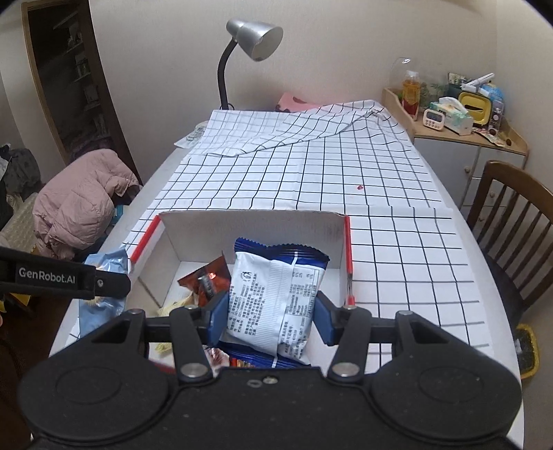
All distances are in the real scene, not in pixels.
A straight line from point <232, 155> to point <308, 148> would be 21.3 cm long.
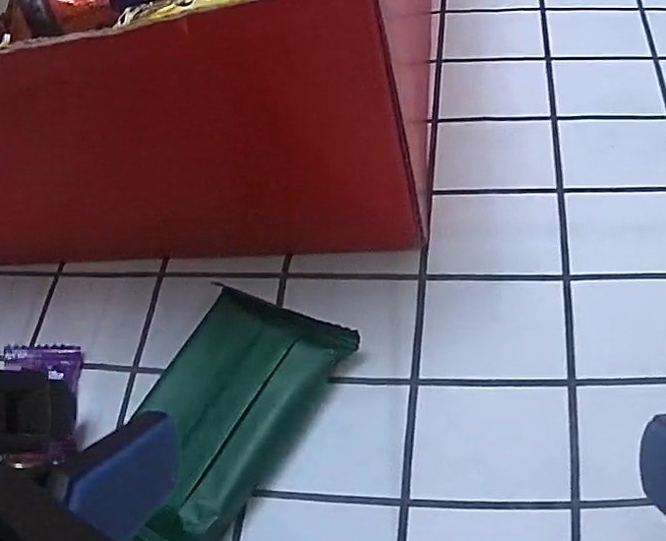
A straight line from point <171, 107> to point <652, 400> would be 16.0 cm long.
